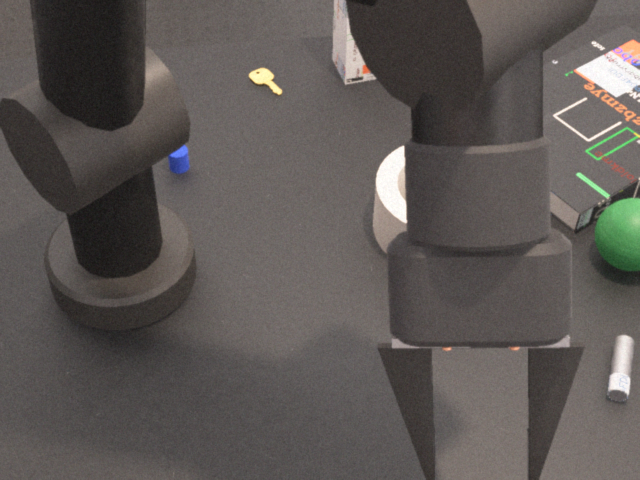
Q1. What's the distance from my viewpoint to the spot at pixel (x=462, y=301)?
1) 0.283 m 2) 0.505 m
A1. 2

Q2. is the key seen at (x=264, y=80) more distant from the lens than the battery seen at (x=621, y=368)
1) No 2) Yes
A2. 2

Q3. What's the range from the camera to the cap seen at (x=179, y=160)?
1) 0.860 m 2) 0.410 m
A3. 1

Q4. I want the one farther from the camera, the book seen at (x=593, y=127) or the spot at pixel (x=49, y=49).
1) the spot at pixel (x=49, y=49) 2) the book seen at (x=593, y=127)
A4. 2

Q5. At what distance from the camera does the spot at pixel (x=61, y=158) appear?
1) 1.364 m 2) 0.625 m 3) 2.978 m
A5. 2

